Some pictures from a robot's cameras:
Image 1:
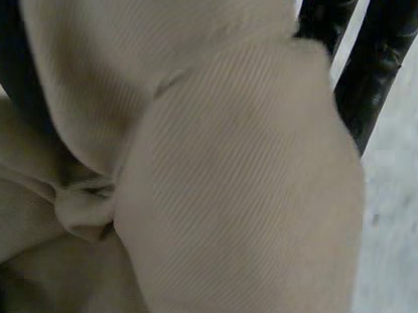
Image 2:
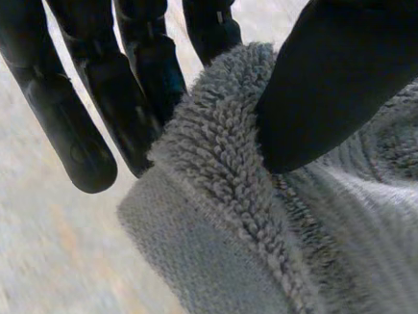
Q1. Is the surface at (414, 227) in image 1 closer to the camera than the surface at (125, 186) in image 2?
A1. yes

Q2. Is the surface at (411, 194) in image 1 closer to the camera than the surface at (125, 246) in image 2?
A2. yes

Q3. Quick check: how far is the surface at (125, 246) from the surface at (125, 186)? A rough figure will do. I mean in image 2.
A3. about 10 cm

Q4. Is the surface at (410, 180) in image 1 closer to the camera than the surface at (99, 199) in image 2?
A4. yes

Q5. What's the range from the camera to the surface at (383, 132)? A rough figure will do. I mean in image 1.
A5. about 48 cm

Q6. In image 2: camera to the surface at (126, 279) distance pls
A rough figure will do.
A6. about 53 cm

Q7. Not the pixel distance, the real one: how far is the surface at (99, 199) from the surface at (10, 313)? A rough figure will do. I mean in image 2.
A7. about 21 cm

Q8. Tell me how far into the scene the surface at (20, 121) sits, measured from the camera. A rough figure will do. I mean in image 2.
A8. about 64 cm

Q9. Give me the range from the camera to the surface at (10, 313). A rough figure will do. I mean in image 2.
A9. about 52 cm

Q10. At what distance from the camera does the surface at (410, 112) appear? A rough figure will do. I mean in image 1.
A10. about 47 cm

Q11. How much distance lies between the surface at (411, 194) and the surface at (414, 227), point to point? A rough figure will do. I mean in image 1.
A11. about 4 cm

